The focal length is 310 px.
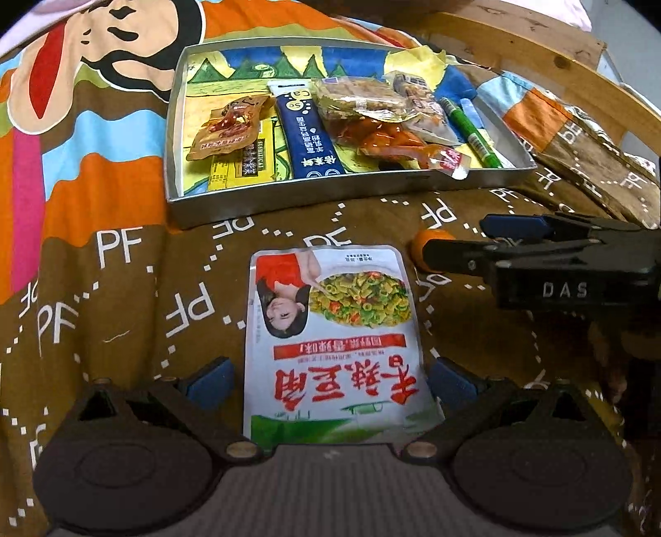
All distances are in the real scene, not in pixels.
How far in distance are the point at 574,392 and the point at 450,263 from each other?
103mm

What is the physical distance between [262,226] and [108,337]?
0.129 m

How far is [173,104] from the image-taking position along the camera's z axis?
21.5 cm

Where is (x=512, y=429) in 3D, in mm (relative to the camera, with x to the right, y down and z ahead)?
(44, 34, 60)

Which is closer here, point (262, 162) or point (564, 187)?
point (262, 162)

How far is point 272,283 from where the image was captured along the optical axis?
0.182 m

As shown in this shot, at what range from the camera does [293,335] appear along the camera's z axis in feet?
0.520

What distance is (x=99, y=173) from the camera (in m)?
0.162

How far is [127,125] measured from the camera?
0.637ft

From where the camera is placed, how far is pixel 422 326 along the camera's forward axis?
0.170 metres

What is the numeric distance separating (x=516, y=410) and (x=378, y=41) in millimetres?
525

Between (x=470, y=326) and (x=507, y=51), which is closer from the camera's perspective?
(x=470, y=326)

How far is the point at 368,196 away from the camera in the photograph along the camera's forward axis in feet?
0.774

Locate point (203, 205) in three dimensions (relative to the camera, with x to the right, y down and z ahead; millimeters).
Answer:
(-88, -55, 188)

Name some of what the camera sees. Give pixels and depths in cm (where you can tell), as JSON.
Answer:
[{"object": "blanket", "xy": [103, 289], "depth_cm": 13.7}, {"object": "wooden bed rail", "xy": [557, 70]}, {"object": "metal tray", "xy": [351, 193], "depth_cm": 22.8}, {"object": "white snack pouch", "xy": [334, 343], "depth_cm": 15.4}]

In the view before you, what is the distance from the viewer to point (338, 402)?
0.133 m

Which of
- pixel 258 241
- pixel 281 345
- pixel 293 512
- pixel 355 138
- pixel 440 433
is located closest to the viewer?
pixel 293 512
